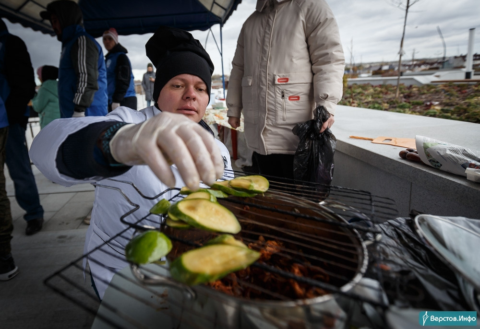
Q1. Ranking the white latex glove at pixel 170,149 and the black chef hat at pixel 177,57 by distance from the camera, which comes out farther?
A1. the black chef hat

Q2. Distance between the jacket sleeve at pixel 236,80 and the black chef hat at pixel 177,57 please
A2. about 0.628 meters

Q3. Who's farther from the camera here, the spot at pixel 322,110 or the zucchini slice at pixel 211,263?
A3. the spot at pixel 322,110

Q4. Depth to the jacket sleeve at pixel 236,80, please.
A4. about 1.579 meters

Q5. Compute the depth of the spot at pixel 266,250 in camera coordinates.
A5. about 0.536 meters

